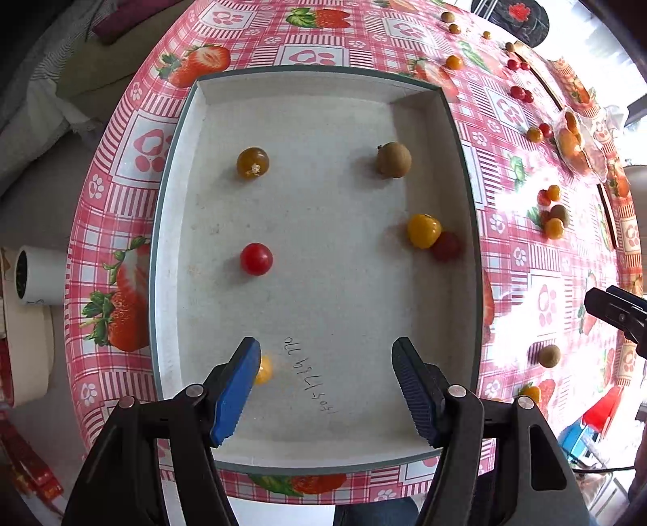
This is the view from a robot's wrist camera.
Q: What's the distance from my viewpoint to the spot at x=470, y=337?
A: ~147 millimeters
Q: Where in the image can you see a red tomato?
A: x=256, y=259
Q: Depth of the spot at x=308, y=118 from the viewer?
A: ~175 millimeters
Q: Any small kiwi in view? (yes/no)
A: yes
Q: Where in the image can you see a shallow grey tray?
A: x=178, y=134
Q: How far off is the brown-yellow tomato located at x=253, y=163 from whoever took this picture?
A: ~149 millimeters
